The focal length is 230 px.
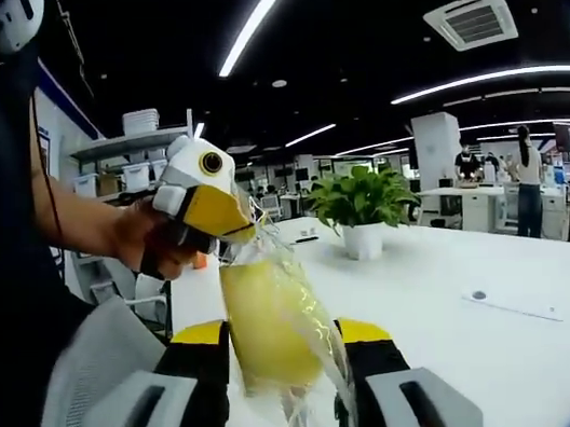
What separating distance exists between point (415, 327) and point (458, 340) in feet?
0.309

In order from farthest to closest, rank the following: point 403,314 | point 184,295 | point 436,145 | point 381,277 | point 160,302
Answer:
1. point 436,145
2. point 160,302
3. point 184,295
4. point 381,277
5. point 403,314

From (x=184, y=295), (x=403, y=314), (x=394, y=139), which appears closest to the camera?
(x=403, y=314)

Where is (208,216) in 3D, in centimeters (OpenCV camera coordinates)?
(-4.2, 0.1, 12.0)

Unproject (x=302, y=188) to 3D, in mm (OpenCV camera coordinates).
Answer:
(454, -649, 5775)

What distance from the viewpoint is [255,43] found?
2106mm

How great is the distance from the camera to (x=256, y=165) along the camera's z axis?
601.5 cm

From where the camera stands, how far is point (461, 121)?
3845 millimetres

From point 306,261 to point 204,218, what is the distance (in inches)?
28.87

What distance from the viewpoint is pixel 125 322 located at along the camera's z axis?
0.906 ft

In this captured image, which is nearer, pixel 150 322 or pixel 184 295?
pixel 184 295

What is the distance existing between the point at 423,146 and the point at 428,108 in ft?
2.855

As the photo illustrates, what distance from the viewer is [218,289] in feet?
2.181

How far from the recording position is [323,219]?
81.0 cm

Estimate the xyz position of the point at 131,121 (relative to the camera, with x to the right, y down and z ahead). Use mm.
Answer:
(-1650, -1019, 1901)

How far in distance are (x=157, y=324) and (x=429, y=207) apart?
14.054ft

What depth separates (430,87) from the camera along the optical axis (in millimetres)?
2680

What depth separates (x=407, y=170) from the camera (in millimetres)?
5101

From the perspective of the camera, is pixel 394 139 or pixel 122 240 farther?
pixel 394 139

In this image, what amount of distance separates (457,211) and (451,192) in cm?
70.7

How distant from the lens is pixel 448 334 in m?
0.277

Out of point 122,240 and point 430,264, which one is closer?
point 122,240

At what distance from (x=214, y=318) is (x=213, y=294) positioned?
0.148 m
